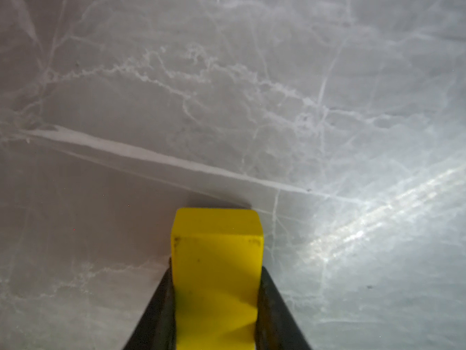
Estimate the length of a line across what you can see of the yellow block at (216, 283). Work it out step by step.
Real size ≈ 3.0 cm
Endpoints: (173, 283), (259, 283)
Size in pixels = 259 - 173 = 86 px
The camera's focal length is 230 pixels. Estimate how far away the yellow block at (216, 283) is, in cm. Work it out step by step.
Depth = focal length · real size / size in pixels = 230 · 3.0 / 86 = 8.0 cm
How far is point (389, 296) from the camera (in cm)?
9.0
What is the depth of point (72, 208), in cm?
10.1
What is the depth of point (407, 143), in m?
0.075
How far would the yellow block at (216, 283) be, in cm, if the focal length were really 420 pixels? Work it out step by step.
Depth = focal length · real size / size in pixels = 420 · 3.0 / 86 = 14.7 cm
